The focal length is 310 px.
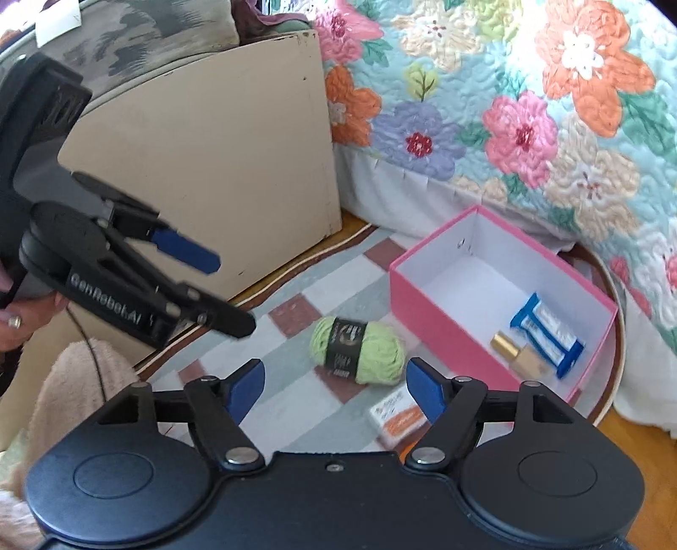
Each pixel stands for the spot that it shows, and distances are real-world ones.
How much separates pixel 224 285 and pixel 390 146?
37.3 centimetres

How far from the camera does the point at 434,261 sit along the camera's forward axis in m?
0.480

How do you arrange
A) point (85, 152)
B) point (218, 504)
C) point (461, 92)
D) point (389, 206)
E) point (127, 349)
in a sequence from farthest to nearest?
point (389, 206) → point (127, 349) → point (461, 92) → point (85, 152) → point (218, 504)

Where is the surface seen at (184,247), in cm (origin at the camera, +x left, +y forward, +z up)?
(10.7, 20.5, 3.3)

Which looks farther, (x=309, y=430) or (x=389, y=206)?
(x=389, y=206)

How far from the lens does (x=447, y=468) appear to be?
0.053m

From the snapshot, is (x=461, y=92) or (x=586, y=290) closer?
(x=586, y=290)

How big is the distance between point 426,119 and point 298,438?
0.514 metres

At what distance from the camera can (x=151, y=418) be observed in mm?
64

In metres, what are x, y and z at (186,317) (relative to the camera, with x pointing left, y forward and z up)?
(0.069, 0.135, -0.011)

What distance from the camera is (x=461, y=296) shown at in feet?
1.584

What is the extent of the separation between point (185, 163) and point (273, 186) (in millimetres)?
150

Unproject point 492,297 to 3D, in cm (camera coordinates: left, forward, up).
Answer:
(-25.9, 47.1, -0.7)

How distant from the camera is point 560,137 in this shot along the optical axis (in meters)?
0.287

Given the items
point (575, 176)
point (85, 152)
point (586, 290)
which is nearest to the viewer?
point (85, 152)

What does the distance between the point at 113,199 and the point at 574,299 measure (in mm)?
551

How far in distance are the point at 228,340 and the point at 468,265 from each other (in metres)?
0.427

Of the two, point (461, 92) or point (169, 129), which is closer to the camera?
point (169, 129)

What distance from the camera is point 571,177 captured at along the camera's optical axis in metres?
0.304

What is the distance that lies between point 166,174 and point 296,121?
0.669 feet

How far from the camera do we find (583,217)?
32.4 centimetres

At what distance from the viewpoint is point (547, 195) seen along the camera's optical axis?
1.199ft

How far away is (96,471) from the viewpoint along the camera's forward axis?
0.041 m
